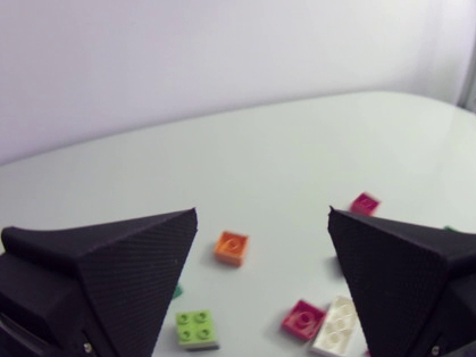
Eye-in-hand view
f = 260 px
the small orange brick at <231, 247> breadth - 0.03 meters.
